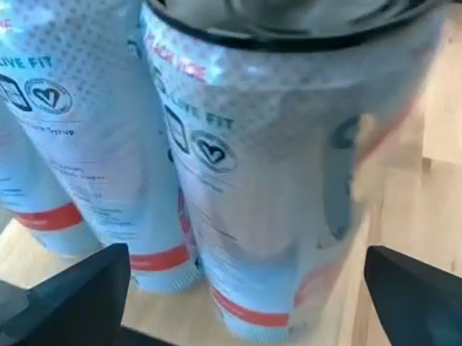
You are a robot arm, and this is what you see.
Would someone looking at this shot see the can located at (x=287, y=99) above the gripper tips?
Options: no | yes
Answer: yes
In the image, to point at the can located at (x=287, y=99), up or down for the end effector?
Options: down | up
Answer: up
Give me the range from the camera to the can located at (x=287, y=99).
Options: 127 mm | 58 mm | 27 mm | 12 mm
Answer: 58 mm
